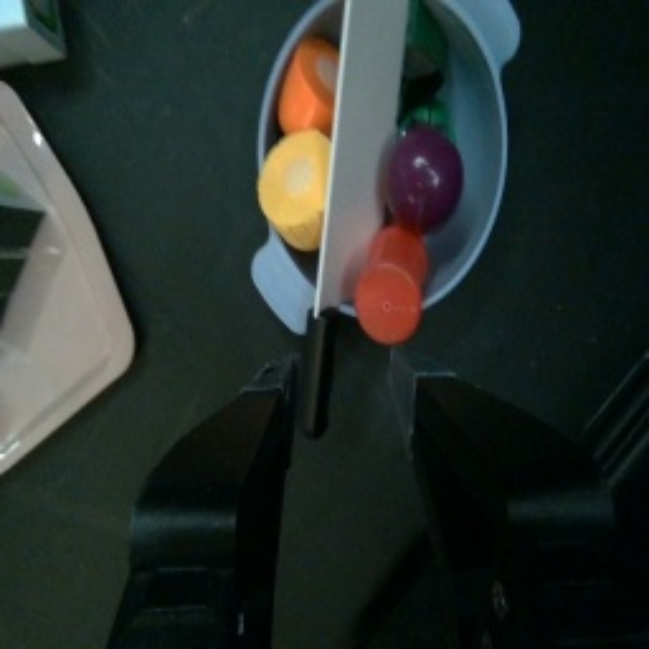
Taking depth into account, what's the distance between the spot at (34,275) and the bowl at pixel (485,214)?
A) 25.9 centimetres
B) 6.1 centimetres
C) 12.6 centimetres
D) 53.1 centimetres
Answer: A)
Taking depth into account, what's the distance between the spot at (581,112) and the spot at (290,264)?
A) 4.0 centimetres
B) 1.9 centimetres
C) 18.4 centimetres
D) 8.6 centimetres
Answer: C)
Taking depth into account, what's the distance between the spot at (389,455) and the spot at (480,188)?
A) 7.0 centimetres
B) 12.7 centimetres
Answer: B)
